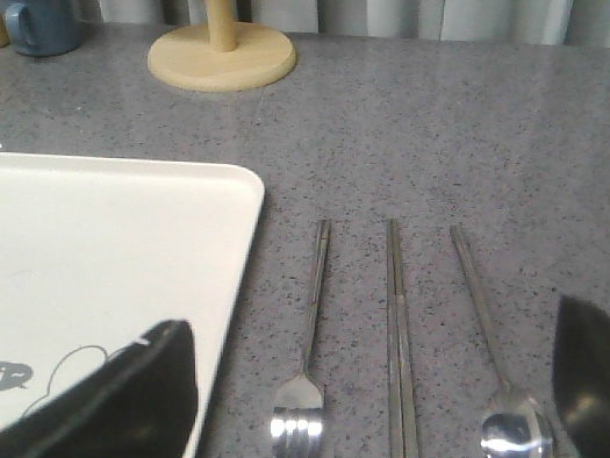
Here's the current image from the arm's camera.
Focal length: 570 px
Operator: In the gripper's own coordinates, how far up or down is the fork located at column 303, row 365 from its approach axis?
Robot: down: 11.6 centimeters
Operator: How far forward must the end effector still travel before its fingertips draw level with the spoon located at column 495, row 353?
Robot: roughly 17.4 centimeters
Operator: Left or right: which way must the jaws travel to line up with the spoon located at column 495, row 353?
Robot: right
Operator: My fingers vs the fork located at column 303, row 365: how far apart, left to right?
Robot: left: 3.8 centimeters
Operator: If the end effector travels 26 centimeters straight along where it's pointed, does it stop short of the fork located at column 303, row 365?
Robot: no
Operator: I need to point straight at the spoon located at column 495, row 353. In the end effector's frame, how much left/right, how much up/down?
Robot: right: 6.7 centimeters / down: 12.2 centimeters
